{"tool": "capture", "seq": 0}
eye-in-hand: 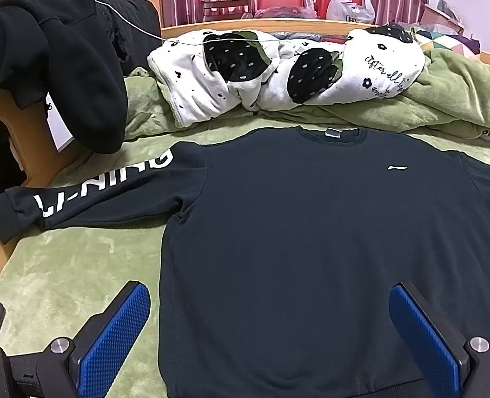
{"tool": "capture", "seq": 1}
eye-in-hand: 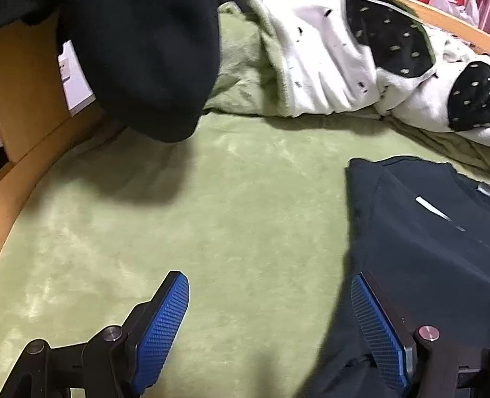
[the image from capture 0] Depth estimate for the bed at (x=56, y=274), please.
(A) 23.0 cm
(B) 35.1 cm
(B) 35.1 cm
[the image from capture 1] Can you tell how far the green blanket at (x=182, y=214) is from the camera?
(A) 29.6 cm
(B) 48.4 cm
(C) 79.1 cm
(A) 29.6 cm
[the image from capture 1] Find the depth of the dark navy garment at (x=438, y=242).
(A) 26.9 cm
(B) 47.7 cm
(A) 26.9 cm
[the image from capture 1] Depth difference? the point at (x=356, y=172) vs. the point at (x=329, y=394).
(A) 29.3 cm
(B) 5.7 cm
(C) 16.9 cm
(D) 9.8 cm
(C) 16.9 cm
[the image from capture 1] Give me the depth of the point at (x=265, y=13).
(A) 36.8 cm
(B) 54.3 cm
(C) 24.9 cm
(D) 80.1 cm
(A) 36.8 cm
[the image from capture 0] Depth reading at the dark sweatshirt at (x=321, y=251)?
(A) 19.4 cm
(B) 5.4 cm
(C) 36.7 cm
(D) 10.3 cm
(C) 36.7 cm
